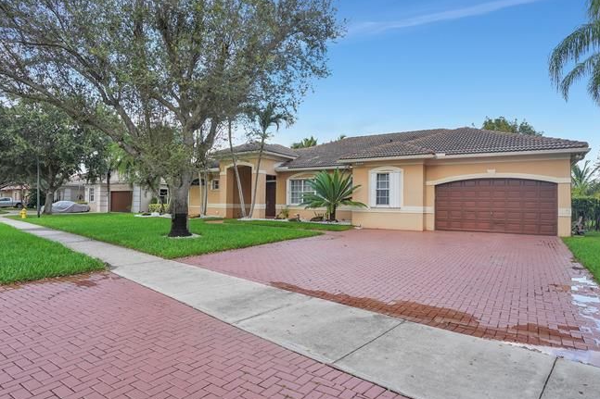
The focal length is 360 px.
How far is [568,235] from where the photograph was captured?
48.3ft

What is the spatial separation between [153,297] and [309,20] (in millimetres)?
11447

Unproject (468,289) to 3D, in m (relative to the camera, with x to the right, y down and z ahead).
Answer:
(3.12, 1.66, 6.68)

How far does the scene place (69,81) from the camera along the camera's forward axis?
12163mm

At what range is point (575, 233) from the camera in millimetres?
15871

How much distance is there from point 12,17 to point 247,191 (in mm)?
17029

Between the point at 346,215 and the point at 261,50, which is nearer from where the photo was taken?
the point at 261,50

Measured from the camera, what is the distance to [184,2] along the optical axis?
1110 centimetres

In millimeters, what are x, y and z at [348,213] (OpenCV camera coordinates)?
(2814, 801, 21046)

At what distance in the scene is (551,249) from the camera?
11.6 meters

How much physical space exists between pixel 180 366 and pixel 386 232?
44.7 ft

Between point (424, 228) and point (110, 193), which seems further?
point (110, 193)

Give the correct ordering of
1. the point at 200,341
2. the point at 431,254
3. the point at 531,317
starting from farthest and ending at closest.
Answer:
the point at 431,254 > the point at 531,317 > the point at 200,341

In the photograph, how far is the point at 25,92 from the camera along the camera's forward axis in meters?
11.8

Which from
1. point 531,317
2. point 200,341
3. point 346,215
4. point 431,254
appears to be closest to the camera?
point 200,341

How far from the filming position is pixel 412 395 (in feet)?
10.1

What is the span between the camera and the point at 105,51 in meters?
10.2

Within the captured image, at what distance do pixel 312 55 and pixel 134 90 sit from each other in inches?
267

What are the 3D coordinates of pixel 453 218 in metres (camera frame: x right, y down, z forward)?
(7.28, 0.87, 17.06)

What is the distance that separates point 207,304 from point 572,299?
6.07 meters

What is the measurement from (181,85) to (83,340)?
8975 mm

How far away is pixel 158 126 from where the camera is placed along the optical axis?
12.6 metres

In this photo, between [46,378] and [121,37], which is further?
[121,37]
